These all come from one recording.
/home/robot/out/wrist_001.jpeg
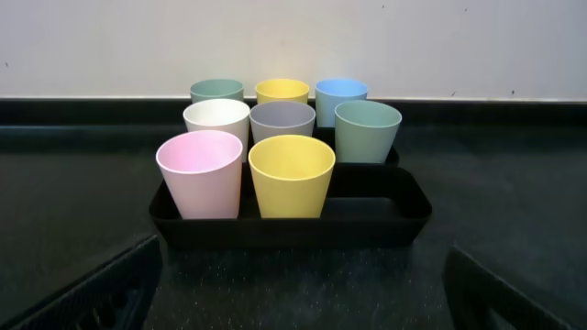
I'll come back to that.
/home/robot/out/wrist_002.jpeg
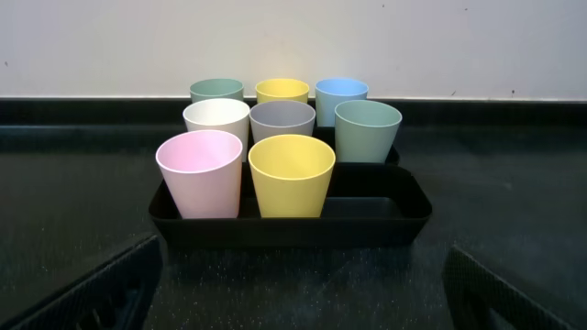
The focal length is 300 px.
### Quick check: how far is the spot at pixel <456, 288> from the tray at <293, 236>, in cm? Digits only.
19.2

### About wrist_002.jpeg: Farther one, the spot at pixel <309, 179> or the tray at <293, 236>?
tray at <293, 236>

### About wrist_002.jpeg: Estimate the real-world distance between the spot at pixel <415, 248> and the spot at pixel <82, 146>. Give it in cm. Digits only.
47.5

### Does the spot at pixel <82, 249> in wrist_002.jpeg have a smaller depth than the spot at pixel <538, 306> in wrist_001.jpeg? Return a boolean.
False

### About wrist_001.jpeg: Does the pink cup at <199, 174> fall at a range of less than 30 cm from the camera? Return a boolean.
True

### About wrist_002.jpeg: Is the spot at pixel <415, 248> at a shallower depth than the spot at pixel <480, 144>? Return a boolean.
True

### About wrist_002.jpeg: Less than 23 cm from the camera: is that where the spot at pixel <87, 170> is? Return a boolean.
False

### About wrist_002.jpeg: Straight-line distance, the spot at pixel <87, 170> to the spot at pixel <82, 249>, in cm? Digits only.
14.9

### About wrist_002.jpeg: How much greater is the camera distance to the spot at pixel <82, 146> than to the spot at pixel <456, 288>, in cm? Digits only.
35.5

